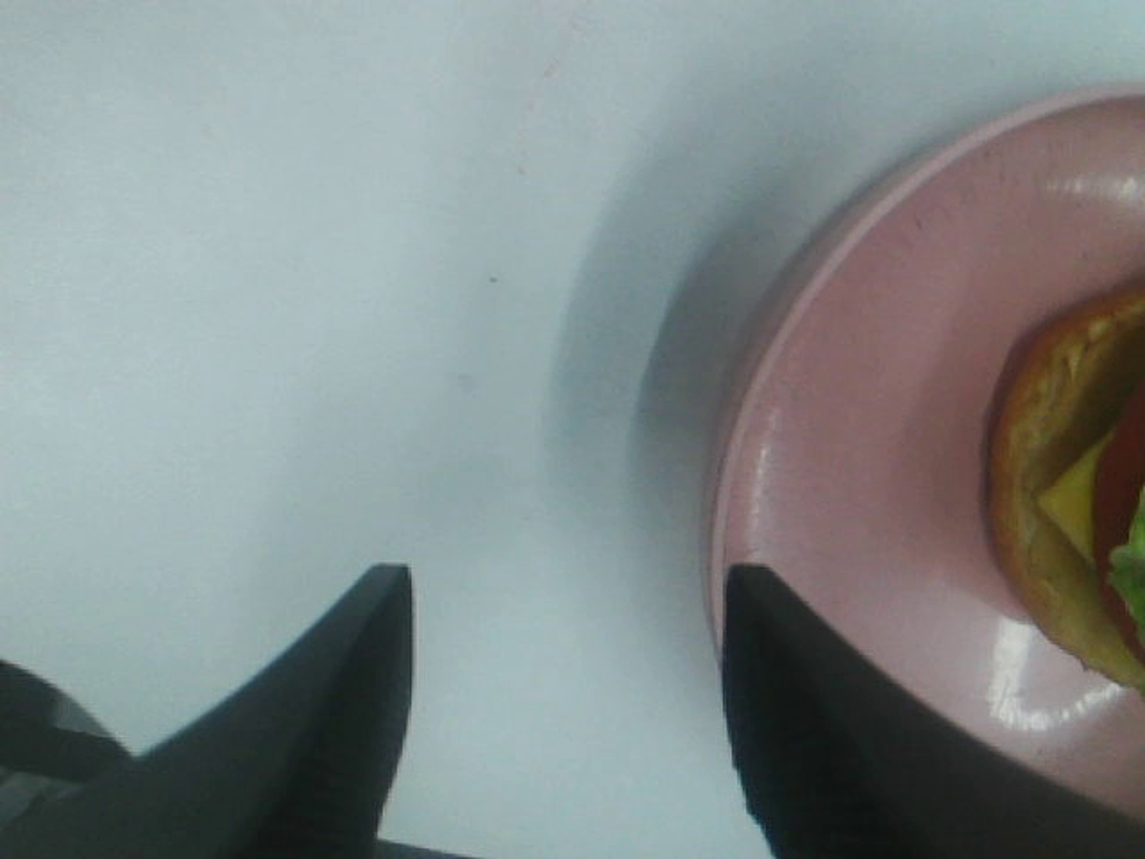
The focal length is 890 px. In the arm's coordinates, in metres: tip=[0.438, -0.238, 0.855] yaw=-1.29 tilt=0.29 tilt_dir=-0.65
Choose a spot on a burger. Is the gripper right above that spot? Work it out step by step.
Burger: at (1083, 485)
Spot straight below the gripper: (471, 454)
Error right in the picture ~ 0.130 m
Error up in the picture ~ -0.003 m
Picture right, in the arm's axes = (cos(yaw), sin(yaw)) = (cos(-1.29), sin(-1.29)) = (0.277, -0.961)
Picture up, in the arm's axes = (-sin(yaw), cos(yaw)) = (0.961, 0.277)
Move = error right * picture right + error up * picture up = 0.130 * (0.277, -0.961) + (-0.003) * (0.961, 0.277) = (0.033, -0.126) m
Target = tip + move = (0.438, -0.238) + (0.033, -0.126) = (0.471, -0.364) m
Distance to move = sqrt(0.033**2 + (-0.126)**2) = 0.130 m
Lined up (within 0.02 m)? 0.130 >= 0.02, so no
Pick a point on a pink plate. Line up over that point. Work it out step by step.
Pink plate: at (877, 466)
Spot straight below the gripper: (471, 454)
Error right in the picture ~ 0.105 m
Error up in the picture ~ -0.008 m
Picture right, in the arm's axes = (cos(yaw), sin(yaw)) = (cos(-1.29), sin(-1.29)) = (0.277, -0.961)
Picture up, in the arm's axes = (-sin(yaw), cos(yaw)) = (0.961, 0.277)
Move = error right * picture right + error up * picture up = 0.105 * (0.277, -0.961) + (-0.008) * (0.961, 0.277) = (0.021, -0.103) m
Target = tip + move = (0.438, -0.238) + (0.021, -0.103) = (0.459, -0.341) m
Distance to move = sqrt(0.021**2 + (-0.103)**2) = 0.105 m
Lined up to begin with (within 0.02 m)? 0.105 >= 0.02, so no
